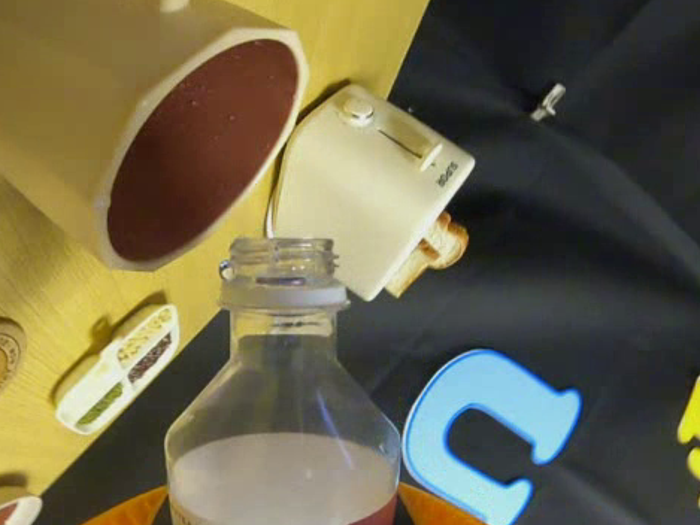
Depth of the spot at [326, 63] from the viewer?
41.5 centimeters
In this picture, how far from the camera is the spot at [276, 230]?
57.2 centimeters
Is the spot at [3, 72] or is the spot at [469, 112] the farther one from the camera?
the spot at [469, 112]
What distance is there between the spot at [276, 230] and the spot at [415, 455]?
45.7 centimeters
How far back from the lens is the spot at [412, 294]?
84.1 centimeters
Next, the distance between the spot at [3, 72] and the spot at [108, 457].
69.0 centimeters
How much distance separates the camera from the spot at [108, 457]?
59.1 centimeters
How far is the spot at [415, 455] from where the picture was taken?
71.1 centimeters
